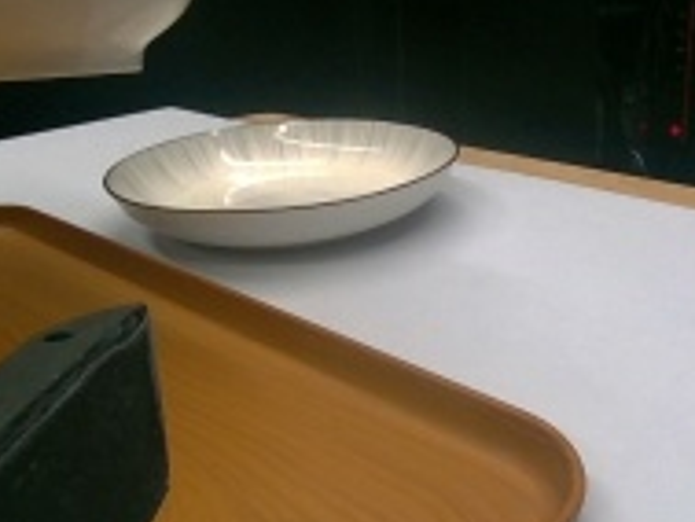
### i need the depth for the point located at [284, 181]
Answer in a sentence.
In this image, the depth of the point located at [284, 181] is roughly 478 mm.

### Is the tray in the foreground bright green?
No, it's brown.

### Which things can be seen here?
A shallow dish, a wood-look tray, a white tabletop, a dark gripper part, part of a pale object at the top left, and a small red light in the background.

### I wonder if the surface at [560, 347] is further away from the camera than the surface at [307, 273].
no

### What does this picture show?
A shallow, pale dish with a dark rim sits on a white surface beside a brown wood-look tray, with a dark gripper part at the lower left and part of a pale object at the upper left.

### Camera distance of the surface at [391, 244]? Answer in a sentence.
The z-distance from the camera to the surface at [391, 244] is 378 mm.

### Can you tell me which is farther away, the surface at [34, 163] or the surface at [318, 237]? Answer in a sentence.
Of the surface at [34, 163] and the surface at [318, 237], the more distant from the viewpoint is the surface at [34, 163].

